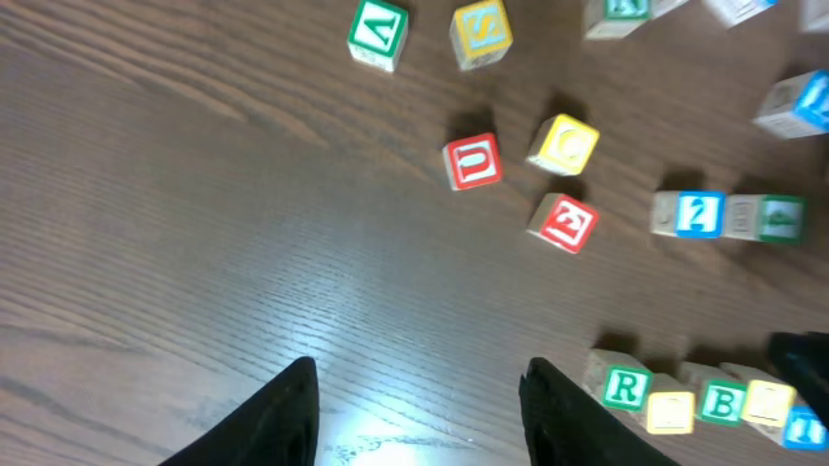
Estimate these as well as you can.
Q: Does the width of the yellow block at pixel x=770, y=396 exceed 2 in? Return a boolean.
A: False
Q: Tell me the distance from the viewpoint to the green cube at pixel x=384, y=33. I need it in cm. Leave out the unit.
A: 25.5
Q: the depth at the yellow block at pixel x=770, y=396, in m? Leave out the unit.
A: 0.284
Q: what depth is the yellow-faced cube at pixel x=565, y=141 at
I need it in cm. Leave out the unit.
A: 26.4
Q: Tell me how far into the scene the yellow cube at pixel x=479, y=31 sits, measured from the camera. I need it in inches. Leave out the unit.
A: 10.1
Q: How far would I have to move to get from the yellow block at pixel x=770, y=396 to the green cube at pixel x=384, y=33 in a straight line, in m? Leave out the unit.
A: 0.352
